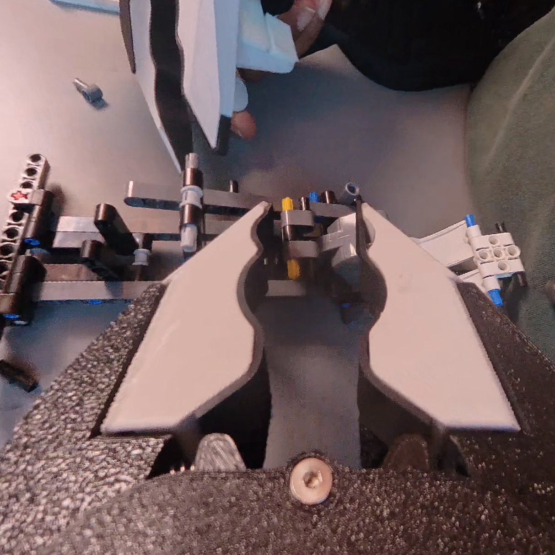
nearest pick (the spot at pixel (462, 113), the spot at pixel (291, 118))	the spot at pixel (291, 118)
which farther the spot at pixel (272, 130) or the spot at pixel (5, 232)	the spot at pixel (272, 130)
the spot at pixel (320, 77) camera range	275 millimetres
the spot at pixel (132, 355) camera depth	81 millimetres
distance from camera to the spot at pixel (112, 402)	73 millimetres
